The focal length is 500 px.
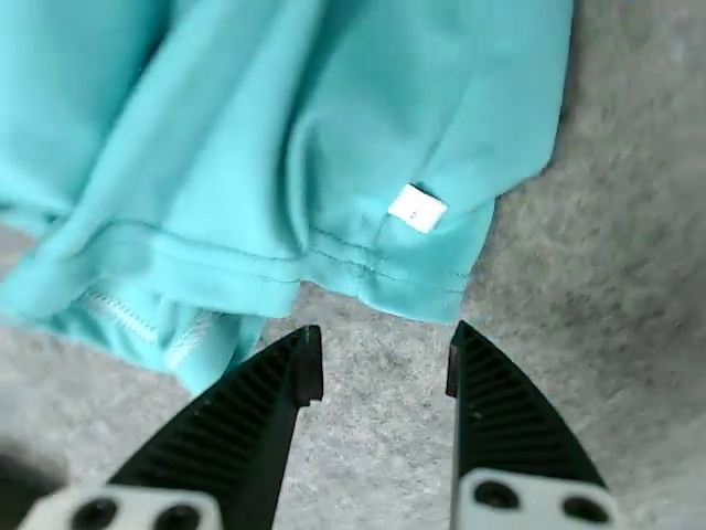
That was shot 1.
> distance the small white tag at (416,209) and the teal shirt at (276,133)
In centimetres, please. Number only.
5.3
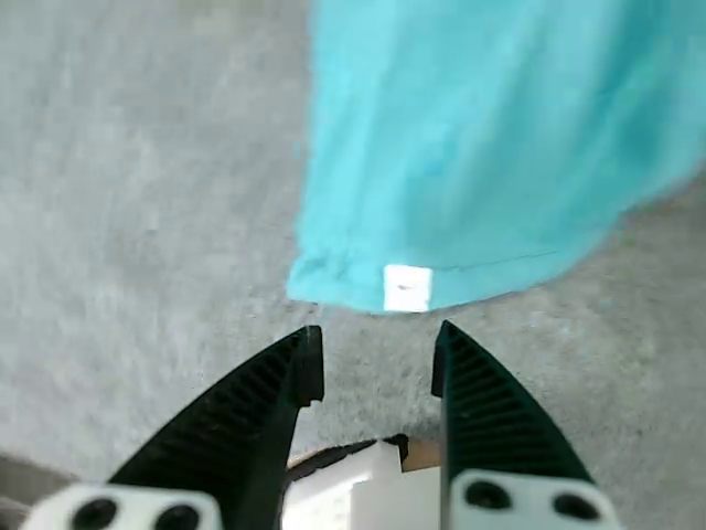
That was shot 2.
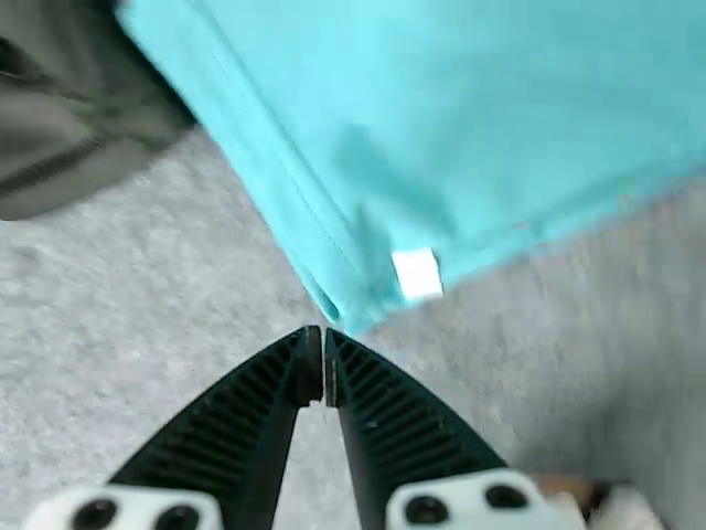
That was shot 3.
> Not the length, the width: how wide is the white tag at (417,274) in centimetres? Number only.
1.5
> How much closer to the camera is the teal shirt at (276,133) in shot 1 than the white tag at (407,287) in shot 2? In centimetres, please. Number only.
4.8
